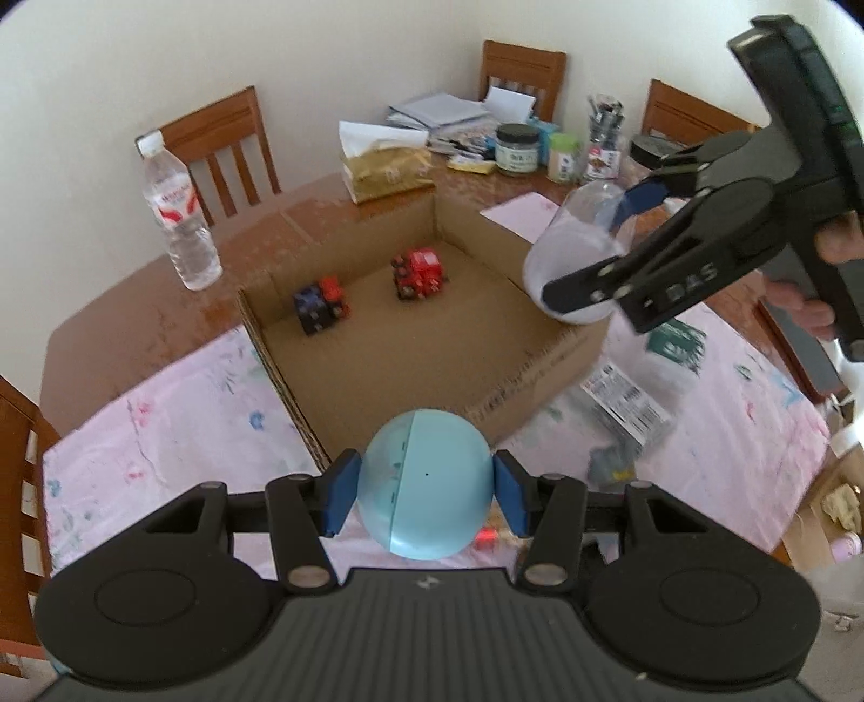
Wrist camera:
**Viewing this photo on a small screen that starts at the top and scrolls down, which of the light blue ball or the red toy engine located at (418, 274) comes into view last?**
the light blue ball

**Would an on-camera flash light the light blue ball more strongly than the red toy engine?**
yes

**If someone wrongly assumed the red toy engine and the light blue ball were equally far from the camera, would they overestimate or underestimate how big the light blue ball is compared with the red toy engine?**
overestimate

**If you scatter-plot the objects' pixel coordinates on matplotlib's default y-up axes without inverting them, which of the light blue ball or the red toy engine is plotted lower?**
the red toy engine

